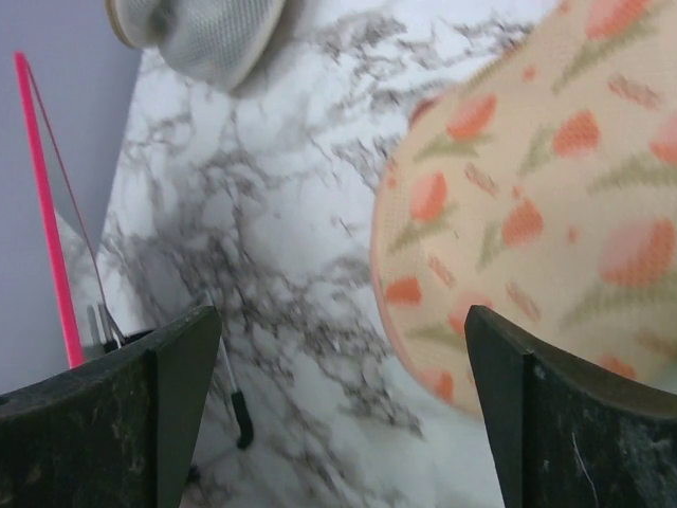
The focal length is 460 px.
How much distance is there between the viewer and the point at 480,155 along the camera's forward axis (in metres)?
0.22

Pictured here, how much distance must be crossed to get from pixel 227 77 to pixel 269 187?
0.10m

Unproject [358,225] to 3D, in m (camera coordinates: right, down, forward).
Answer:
(0.015, -0.020, 0.335)

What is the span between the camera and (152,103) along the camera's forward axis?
0.58 m

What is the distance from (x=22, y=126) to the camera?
584 millimetres

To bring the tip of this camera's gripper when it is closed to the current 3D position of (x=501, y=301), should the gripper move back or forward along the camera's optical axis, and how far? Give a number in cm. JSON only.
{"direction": "forward", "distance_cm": 5.9}

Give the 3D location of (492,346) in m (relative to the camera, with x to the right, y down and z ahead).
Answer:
(0.041, 0.025, 0.120)

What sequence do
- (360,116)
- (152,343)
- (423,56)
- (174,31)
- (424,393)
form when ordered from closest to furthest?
(152,343) < (424,393) < (423,56) < (360,116) < (174,31)

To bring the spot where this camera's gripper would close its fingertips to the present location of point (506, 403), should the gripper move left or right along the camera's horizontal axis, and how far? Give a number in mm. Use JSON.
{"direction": "right", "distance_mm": 40}

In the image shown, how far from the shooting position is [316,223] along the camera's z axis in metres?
0.36

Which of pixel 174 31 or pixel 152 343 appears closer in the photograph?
pixel 152 343

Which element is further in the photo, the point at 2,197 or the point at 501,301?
the point at 2,197

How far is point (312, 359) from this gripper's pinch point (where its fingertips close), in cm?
21.4

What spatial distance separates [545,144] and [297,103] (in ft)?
0.81

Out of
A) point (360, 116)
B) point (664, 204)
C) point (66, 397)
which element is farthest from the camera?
point (360, 116)

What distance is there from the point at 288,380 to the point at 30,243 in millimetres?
467

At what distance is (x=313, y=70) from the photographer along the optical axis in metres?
0.38

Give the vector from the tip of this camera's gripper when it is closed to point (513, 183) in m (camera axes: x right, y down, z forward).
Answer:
(0.080, -0.052, 0.058)

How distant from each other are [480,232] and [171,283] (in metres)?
0.38

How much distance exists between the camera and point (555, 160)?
0.622 ft

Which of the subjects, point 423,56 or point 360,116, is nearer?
point 423,56

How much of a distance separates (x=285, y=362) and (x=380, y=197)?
17.2cm

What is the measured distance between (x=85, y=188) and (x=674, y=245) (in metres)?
0.69

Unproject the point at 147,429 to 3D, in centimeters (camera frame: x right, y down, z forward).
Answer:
(-4.1, 3.8, 10.1)

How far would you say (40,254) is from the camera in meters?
0.64

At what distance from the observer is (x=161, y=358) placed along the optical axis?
10.7cm

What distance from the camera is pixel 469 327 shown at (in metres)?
0.14
